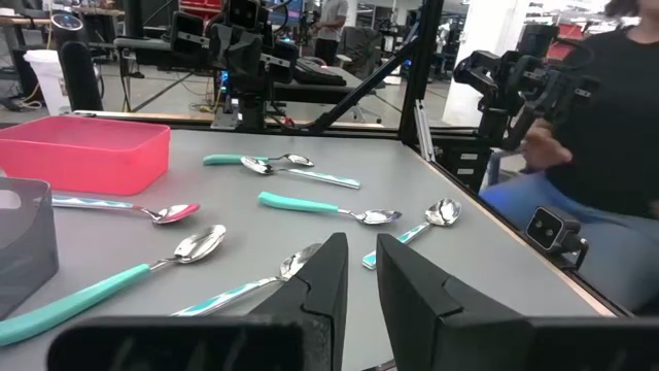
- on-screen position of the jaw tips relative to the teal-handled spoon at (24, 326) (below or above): above
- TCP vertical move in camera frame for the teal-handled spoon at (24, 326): down
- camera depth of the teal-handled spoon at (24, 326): 241 mm
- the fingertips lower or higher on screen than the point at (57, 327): higher
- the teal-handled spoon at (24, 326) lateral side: left
